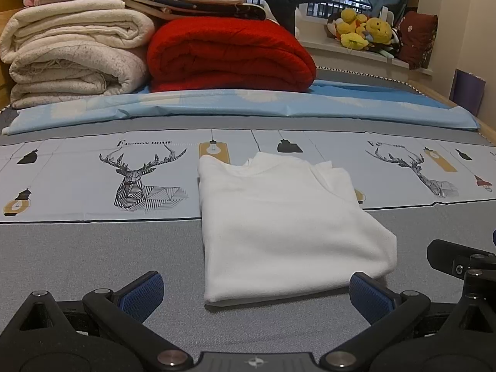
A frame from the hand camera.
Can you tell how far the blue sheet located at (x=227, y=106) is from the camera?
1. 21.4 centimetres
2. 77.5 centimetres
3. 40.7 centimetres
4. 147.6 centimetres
2. 77.5 centimetres

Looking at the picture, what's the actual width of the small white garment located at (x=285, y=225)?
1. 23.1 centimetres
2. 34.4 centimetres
1. 23.1 centimetres

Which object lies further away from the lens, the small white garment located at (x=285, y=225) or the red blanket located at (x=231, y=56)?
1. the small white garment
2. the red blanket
2. the red blanket

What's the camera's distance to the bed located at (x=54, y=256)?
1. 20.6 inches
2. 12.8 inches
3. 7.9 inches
2. 12.8 inches

